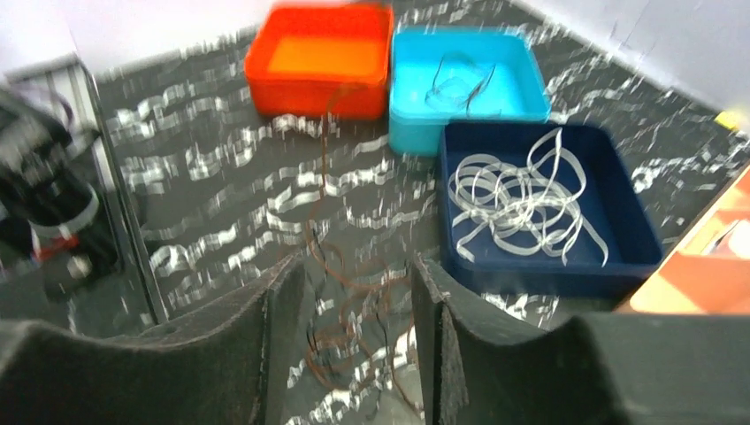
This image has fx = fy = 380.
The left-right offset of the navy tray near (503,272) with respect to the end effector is 0.119 meters to the right.
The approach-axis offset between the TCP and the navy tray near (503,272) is 0.092 meters.
